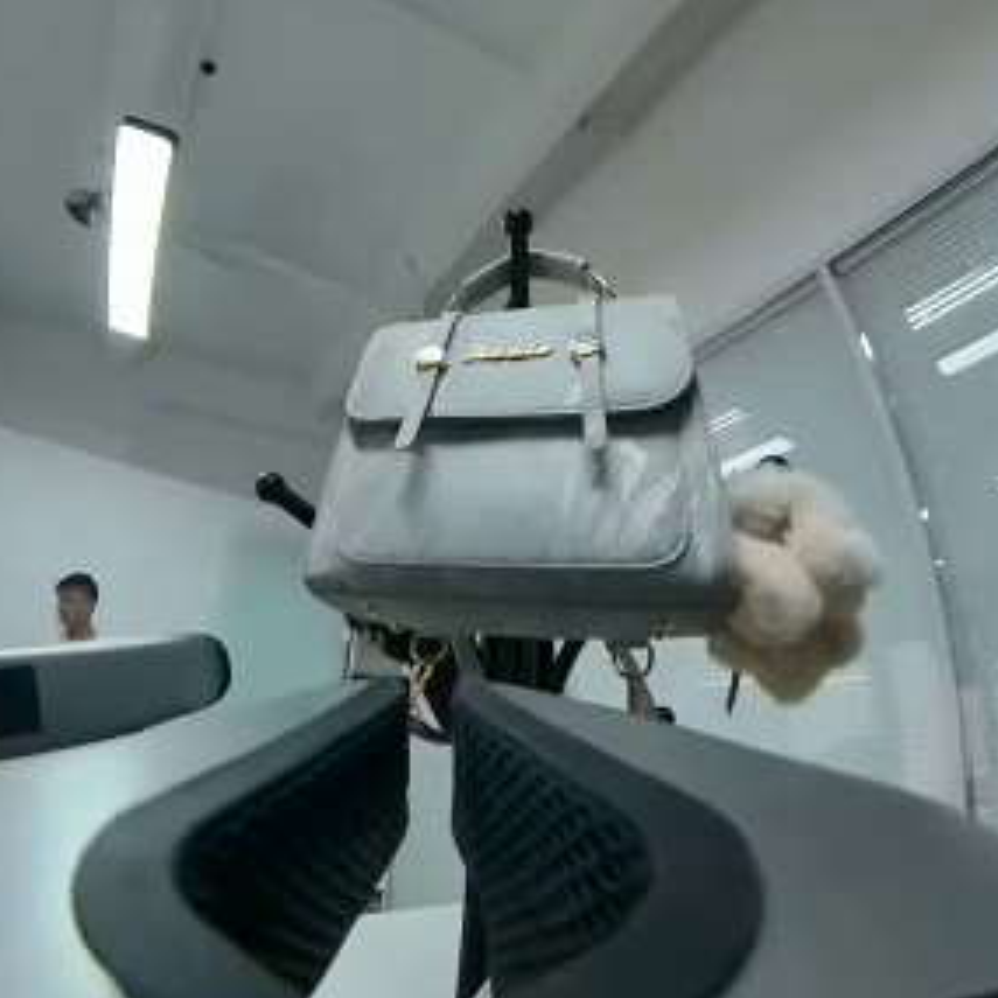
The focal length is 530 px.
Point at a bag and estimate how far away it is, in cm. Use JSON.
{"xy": [520, 491], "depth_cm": 23.3}
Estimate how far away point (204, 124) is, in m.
2.00
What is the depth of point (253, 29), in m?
1.64
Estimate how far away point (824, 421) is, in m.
1.11
